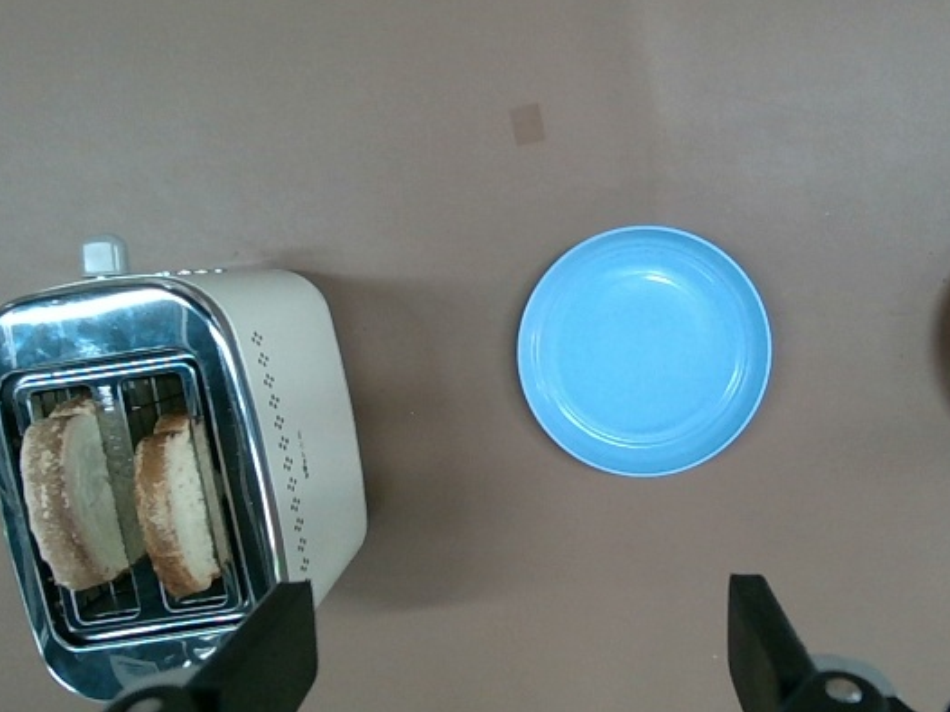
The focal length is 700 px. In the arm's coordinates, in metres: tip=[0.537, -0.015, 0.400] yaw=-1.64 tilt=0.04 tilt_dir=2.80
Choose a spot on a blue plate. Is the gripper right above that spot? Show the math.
Blue plate: at (643, 338)
Spot straight below the gripper: (563, 345)
Gap right in the image ≈ 0.065 m
Gap up in the image ≈ 0.004 m
Image right, in the arm's axes = (cos(yaw), sin(yaw)) = (cos(-1.64), sin(-1.64)) = (-0.069, -0.998)
Image up, in the arm's axes = (-sin(yaw), cos(yaw)) = (0.998, -0.069)
Move = gap right × image right + gap up × image up = 0.065 × (-0.069, -0.998) + 0.004 × (0.998, -0.069) = (0.000, -0.065) m
Target = tip + move = (0.537, -0.015) + (0.000, -0.065) = (0.537, -0.080) m
Length of the move = √(0.000² + (-0.065)²) = 0.065 m
Lined up (within 0.02 m)? 0.065 ≥ 0.02, so no
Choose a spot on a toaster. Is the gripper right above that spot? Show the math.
Toaster: at (233, 349)
Spot straight below the gripper: (563, 345)
Gap right in the image ≈ -0.183 m
Gap up in the image ≈ 0.024 m
Image right, in the arm's axes = (cos(yaw), sin(yaw)) = (cos(-1.64), sin(-1.64)) = (-0.069, -0.998)
Image up, in the arm's axes = (-sin(yaw), cos(yaw)) = (0.998, -0.069)
Move = gap right × image right + gap up × image up = -0.183 × (-0.069, -0.998) + 0.024 × (0.998, -0.069) = (0.037, 0.181) m
Target = tip + move = (0.537, -0.015) + (0.037, 0.181) = (0.574, 0.166) m
Length of the move = √(0.037² + 0.181²) = 0.185 m
Lined up (within 0.02 m)? 0.185 ≥ 0.02, so no
